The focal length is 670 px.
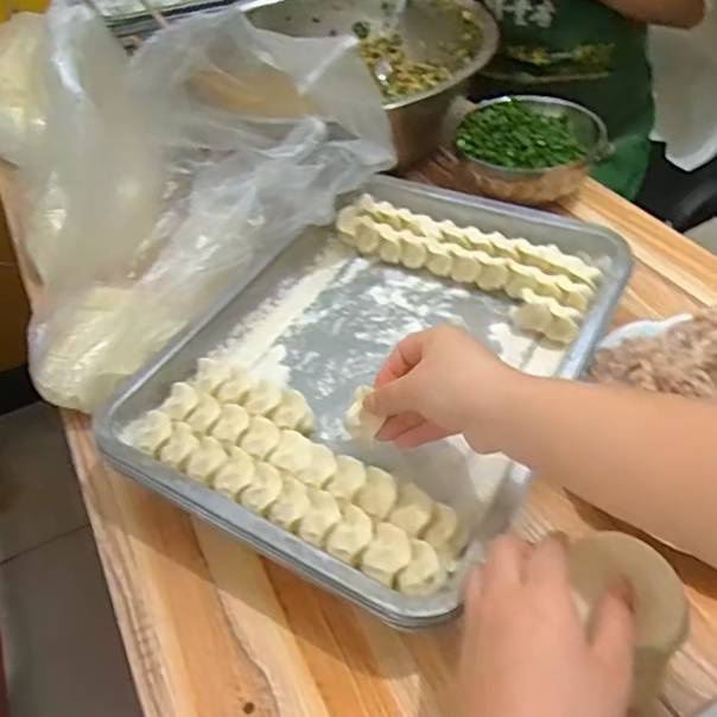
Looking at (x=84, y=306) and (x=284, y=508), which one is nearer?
(x=284, y=508)

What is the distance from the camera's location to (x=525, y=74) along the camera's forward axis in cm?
100.3

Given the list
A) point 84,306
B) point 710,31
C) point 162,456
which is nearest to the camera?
point 162,456

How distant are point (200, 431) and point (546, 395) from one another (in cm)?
26.3

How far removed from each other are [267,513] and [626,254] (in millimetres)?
363

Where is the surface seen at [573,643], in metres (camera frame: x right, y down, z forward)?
(0.096, 0.127, 0.300)

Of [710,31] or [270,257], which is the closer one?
[270,257]

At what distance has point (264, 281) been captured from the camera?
601 millimetres

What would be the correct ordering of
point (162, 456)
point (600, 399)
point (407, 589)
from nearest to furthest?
point (600, 399) → point (407, 589) → point (162, 456)

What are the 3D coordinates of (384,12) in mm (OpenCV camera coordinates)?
(33, -452, 876)

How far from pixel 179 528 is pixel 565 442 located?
0.292 m

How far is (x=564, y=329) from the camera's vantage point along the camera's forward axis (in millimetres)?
542

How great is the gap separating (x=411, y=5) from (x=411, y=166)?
0.770 ft

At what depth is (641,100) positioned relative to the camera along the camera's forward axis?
1.034 meters

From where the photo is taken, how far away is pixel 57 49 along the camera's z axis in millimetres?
660

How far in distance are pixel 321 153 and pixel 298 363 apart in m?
0.195

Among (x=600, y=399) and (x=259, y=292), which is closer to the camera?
(x=600, y=399)

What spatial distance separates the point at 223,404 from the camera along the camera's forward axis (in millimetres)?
504

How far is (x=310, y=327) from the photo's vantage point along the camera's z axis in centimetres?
59.0

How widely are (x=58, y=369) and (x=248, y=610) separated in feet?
0.836

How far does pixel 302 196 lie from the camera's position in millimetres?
600

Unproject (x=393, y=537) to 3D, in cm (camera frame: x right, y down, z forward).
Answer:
(2.2, 11.2, 42.1)

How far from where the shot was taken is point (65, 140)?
2.203ft
